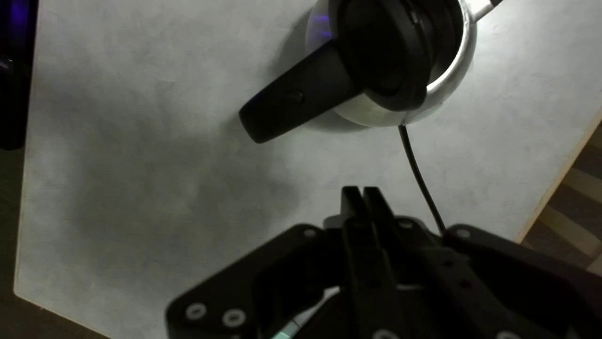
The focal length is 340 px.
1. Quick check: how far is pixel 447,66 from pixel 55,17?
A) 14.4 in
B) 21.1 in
B
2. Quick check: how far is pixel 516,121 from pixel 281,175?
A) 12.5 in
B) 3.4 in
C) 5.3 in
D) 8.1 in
A
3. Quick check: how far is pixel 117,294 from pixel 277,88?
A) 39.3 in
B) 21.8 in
B
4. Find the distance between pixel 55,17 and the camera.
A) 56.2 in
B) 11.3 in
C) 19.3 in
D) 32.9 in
C
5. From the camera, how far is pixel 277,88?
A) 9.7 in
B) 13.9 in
A
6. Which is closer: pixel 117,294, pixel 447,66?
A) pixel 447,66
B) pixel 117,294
A
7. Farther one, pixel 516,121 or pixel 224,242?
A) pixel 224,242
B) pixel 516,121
A
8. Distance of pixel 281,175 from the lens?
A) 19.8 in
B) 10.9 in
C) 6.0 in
A
